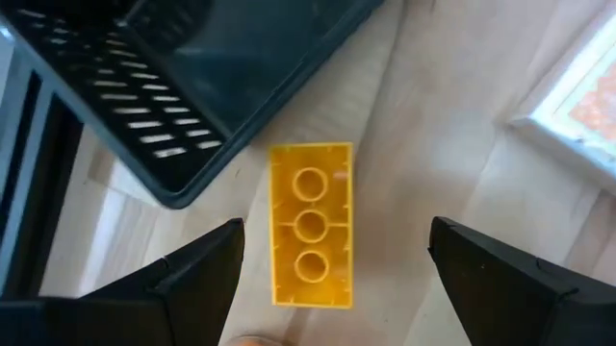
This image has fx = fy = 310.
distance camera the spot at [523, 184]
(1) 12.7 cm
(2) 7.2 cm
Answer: (1)
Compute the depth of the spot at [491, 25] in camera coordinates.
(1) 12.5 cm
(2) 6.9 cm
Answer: (1)
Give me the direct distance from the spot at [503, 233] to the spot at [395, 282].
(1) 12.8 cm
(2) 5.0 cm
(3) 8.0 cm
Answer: (2)
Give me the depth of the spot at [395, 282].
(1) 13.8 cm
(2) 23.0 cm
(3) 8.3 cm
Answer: (1)
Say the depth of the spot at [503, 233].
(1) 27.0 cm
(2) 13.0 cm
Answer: (2)
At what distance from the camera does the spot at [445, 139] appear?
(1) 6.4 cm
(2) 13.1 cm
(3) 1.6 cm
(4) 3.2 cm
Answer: (2)
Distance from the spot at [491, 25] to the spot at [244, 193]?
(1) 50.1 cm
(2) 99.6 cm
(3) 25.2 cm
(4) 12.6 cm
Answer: (4)
